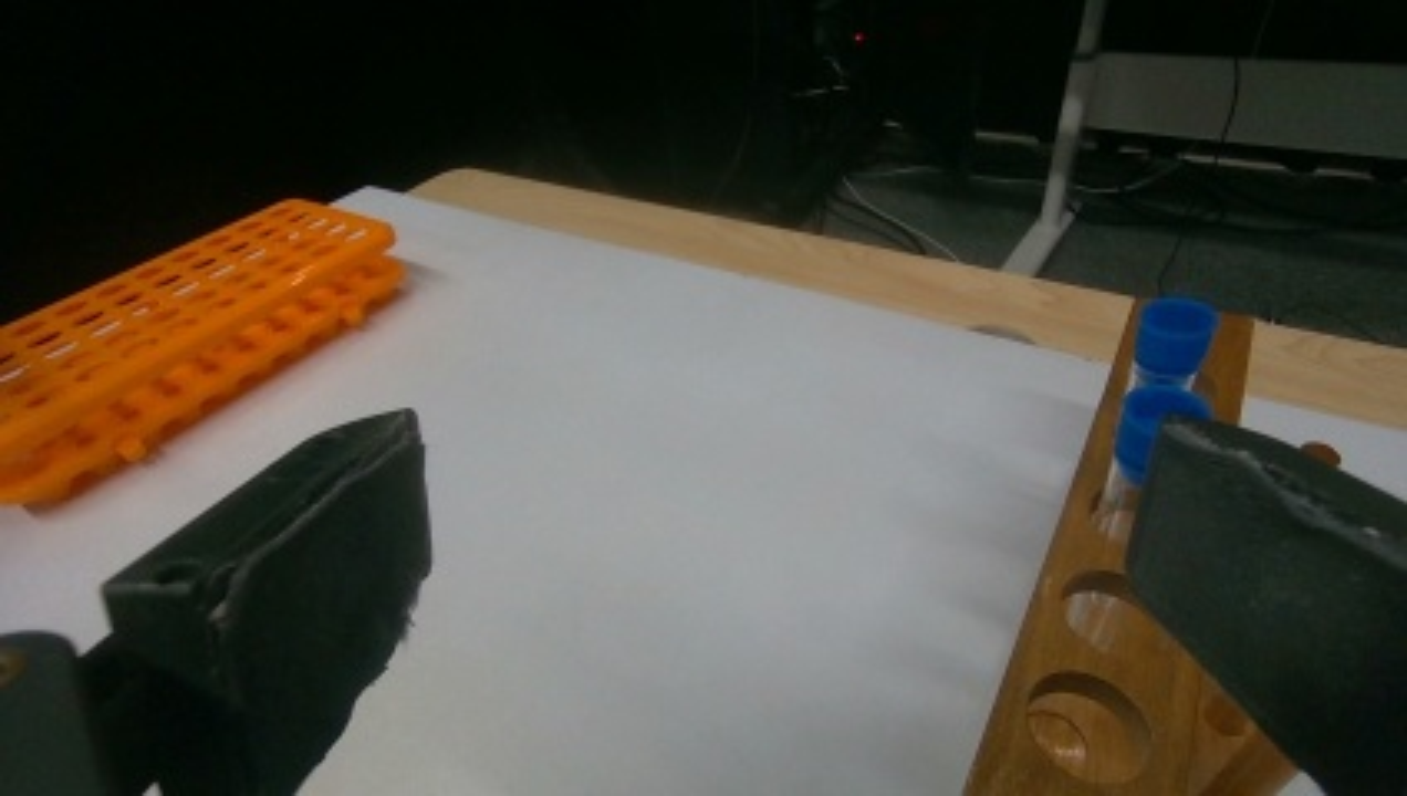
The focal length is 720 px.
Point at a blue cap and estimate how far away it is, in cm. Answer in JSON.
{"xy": [1176, 320], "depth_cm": 17.4}
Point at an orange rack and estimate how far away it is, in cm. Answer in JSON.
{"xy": [134, 356], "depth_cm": 37.0}
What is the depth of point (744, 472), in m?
0.32
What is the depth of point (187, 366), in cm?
39.7
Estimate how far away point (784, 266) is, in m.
0.50
